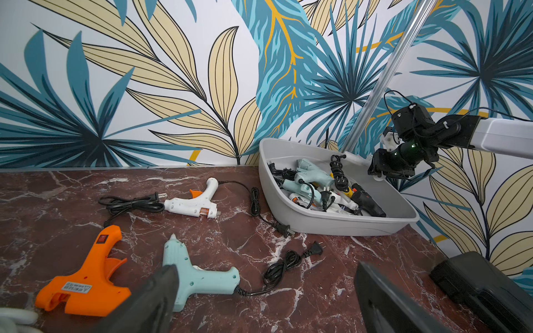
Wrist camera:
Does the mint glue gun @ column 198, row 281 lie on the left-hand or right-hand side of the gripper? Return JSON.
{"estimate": "left"}
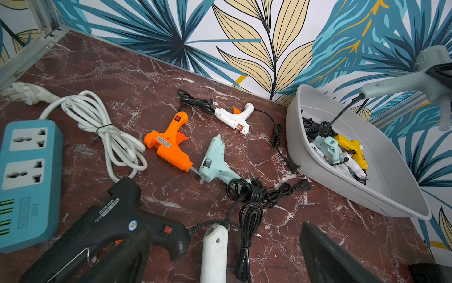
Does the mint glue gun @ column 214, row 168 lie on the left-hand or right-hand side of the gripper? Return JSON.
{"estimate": "left"}
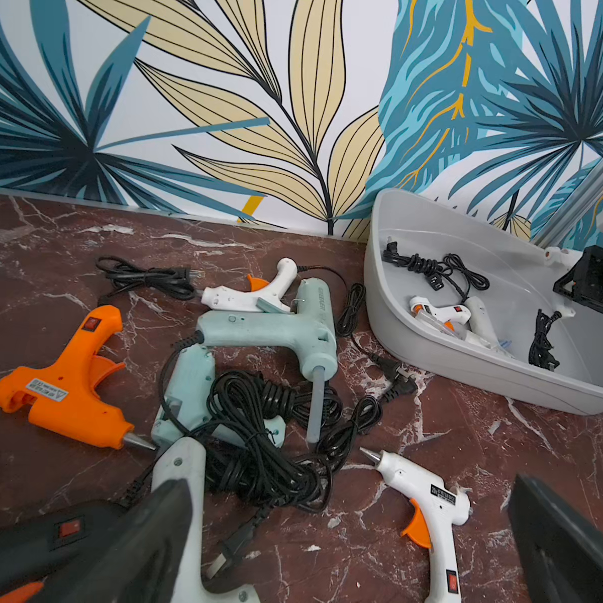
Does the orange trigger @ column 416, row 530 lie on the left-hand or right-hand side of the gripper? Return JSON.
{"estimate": "right"}
